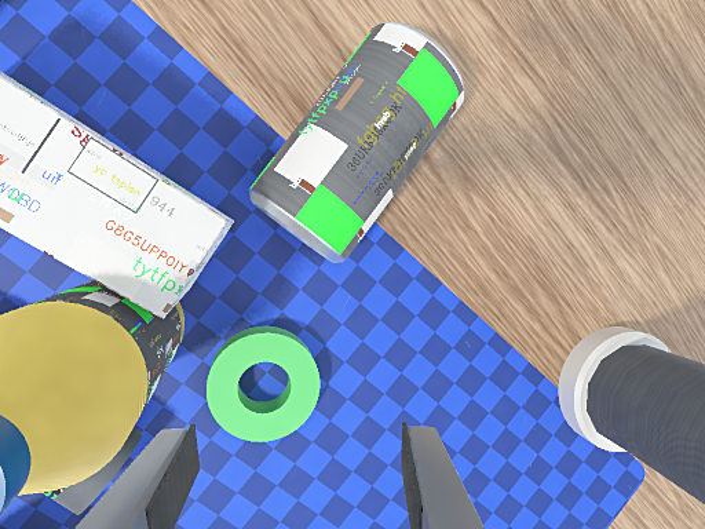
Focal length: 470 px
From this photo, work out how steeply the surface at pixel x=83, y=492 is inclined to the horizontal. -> 6 deg.
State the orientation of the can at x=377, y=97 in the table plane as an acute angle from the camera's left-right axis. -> 52 deg.
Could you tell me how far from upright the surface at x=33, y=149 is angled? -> 90 deg.
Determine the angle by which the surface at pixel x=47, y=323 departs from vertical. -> 28 deg.
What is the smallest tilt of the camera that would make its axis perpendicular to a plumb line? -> 77 deg.
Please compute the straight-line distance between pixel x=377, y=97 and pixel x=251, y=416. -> 196 mm.
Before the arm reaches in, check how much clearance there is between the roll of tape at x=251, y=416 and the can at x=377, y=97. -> 52 mm.
